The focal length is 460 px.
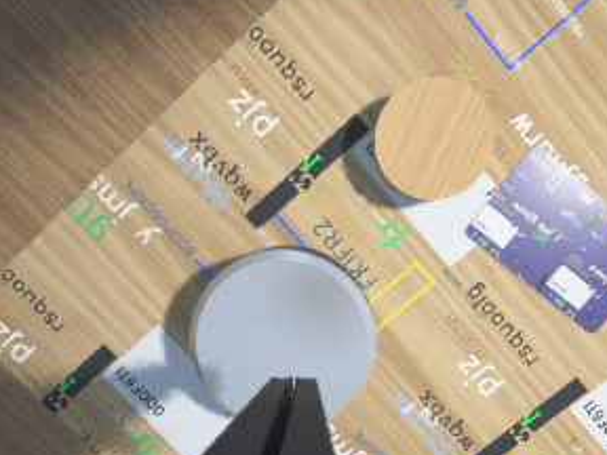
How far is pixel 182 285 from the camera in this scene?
0.241 meters

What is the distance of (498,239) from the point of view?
224 millimetres

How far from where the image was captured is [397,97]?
208 mm

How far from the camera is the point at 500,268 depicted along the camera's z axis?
225 mm

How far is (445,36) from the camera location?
0.226 metres

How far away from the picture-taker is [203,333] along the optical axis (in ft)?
0.671

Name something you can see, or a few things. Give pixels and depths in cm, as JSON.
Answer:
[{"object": "cylinder", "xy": [433, 140], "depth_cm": 20.7}, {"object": "card", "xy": [563, 241], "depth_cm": 22.1}, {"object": "can", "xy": [283, 327], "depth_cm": 20.1}]

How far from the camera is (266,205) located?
9.28 inches
